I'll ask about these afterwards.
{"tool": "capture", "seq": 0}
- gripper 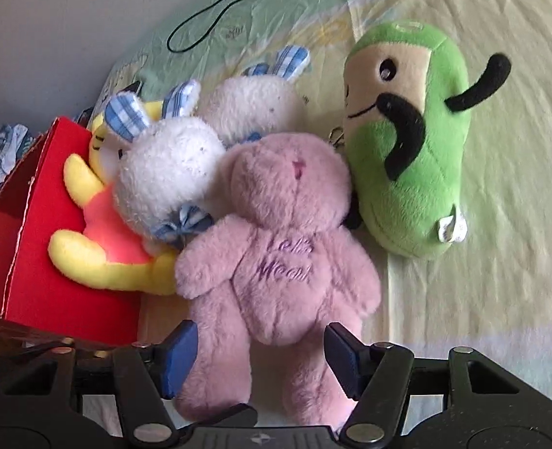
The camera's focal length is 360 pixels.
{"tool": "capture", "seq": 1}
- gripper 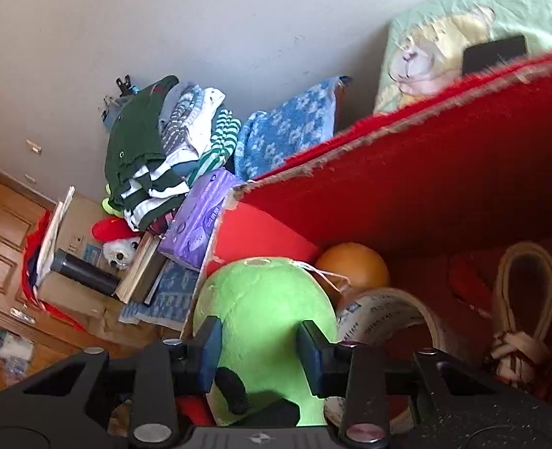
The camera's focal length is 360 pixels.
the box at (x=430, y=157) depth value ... 15.5 cm
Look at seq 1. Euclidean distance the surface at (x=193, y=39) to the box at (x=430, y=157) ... 62.2 cm
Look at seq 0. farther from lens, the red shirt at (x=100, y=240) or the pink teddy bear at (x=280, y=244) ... the red shirt
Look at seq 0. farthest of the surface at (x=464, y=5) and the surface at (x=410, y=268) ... the surface at (x=464, y=5)
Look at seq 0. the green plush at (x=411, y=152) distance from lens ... 14.0 cm
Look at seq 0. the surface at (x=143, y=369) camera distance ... 7.8 cm
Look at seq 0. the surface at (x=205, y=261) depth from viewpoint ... 16.4 cm
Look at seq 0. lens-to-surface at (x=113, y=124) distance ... 23.7 cm
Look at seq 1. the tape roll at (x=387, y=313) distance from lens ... 20.8 cm
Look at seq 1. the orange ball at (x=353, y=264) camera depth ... 23.0 cm
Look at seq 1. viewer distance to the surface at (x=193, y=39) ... 63.0 cm
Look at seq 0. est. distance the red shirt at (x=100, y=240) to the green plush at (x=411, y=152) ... 22.2 cm
